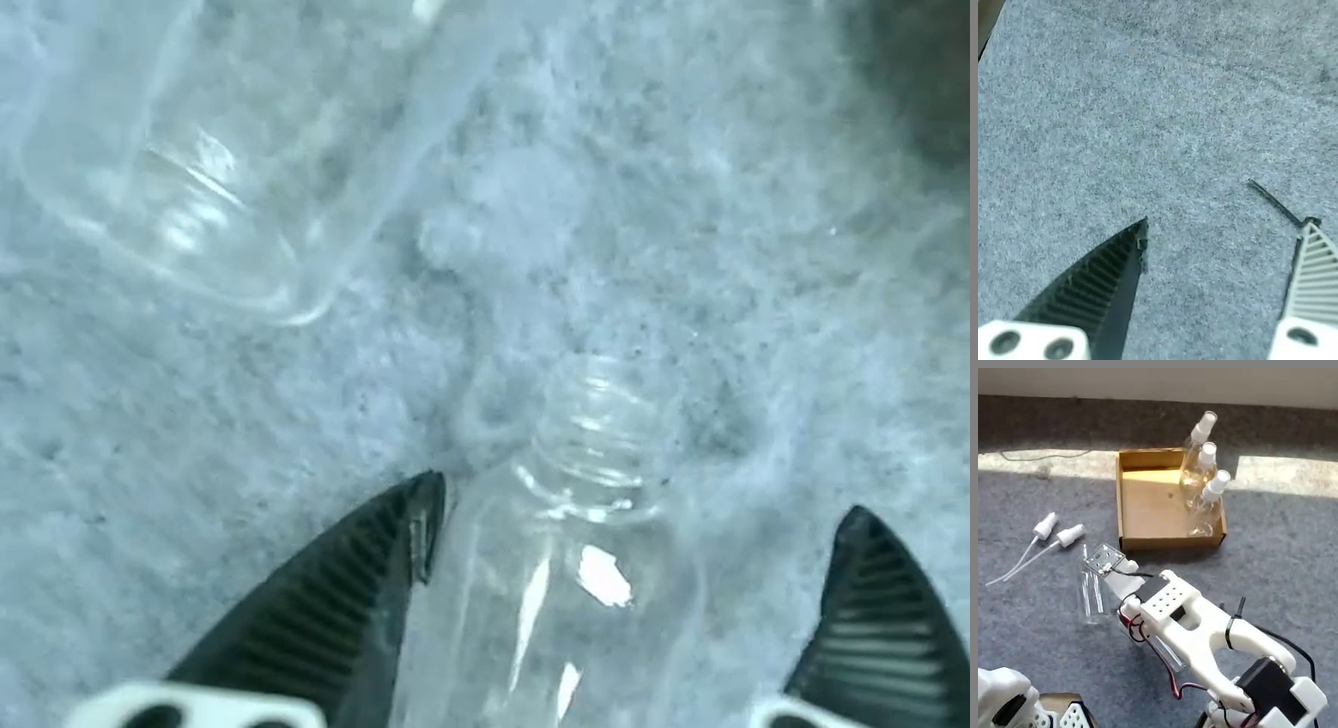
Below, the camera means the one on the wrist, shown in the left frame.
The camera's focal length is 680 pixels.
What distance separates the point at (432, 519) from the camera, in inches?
Roughly 4.5 in.
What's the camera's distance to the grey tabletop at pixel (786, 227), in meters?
Roughly 0.108 m.
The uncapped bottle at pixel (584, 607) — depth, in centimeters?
Roughly 12.2 cm.
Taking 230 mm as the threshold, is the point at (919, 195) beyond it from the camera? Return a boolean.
False
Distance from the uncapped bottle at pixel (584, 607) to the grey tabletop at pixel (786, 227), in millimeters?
Roughly 73 mm.
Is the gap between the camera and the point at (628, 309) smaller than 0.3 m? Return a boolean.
True
